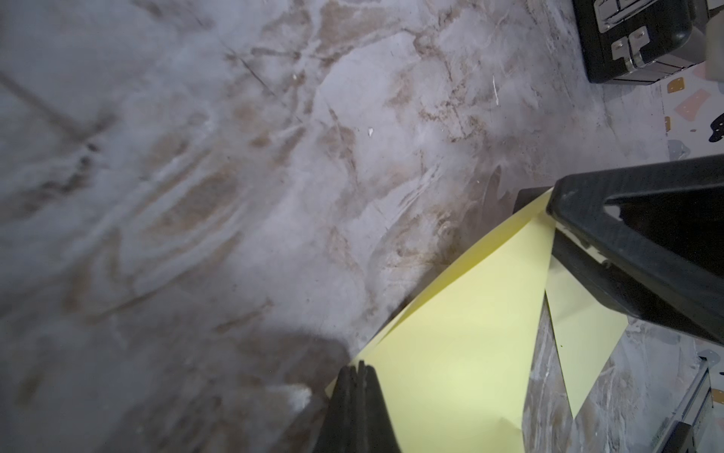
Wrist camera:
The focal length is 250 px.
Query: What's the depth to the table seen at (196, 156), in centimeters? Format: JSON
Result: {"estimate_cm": 7.1}
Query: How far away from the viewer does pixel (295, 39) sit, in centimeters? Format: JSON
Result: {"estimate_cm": 8.7}
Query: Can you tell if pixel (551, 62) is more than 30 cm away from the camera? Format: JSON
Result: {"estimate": false}
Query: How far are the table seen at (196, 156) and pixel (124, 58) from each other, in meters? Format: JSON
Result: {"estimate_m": 0.027}
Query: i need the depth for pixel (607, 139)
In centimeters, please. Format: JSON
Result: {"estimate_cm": 23.0}
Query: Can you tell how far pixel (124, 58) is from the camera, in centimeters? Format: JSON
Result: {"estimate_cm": 6.4}
